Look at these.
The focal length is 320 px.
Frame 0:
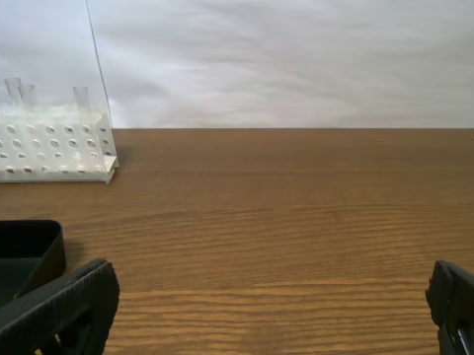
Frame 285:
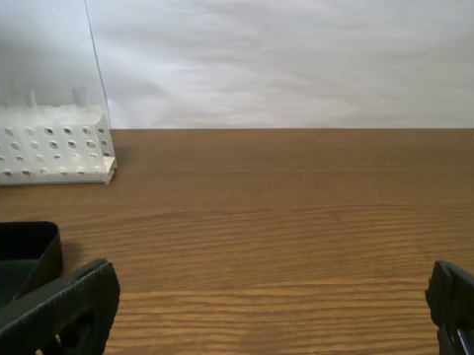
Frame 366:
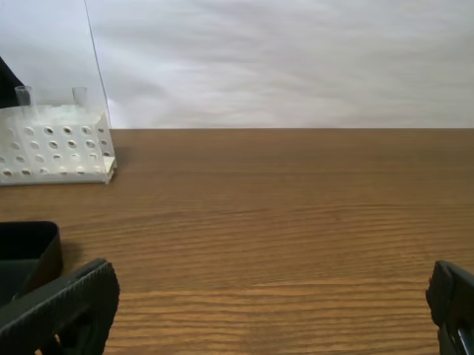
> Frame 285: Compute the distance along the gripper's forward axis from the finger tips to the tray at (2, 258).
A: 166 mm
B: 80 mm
A: 166 mm
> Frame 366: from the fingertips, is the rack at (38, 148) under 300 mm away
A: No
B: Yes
A: No
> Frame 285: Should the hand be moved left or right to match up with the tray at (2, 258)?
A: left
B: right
A: left
